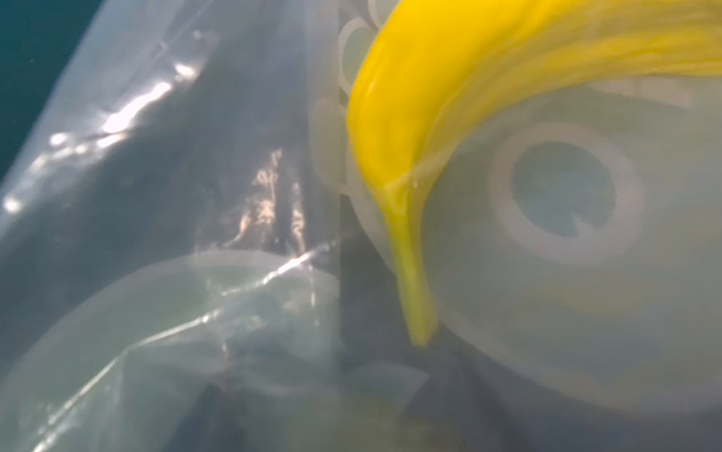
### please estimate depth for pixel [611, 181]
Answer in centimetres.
I'd estimate 13.0 cm.

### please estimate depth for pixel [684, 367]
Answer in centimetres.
I'd estimate 11.7 cm.

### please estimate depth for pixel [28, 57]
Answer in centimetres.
I'd estimate 18.2 cm.

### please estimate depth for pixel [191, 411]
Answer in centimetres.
I'd estimate 12.4 cm.

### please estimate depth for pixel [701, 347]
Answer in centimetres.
I'd estimate 11.8 cm.

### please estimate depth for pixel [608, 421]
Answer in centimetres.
I'd estimate 11.5 cm.

